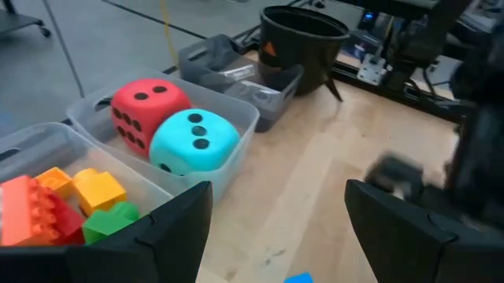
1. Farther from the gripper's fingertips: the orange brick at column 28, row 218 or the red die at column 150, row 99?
red die
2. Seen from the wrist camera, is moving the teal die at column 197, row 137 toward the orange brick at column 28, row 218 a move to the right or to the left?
left
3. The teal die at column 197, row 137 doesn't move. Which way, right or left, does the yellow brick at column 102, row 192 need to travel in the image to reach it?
right
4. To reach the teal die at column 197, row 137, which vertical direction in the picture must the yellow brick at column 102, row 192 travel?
up
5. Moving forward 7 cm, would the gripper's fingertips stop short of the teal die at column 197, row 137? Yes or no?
yes
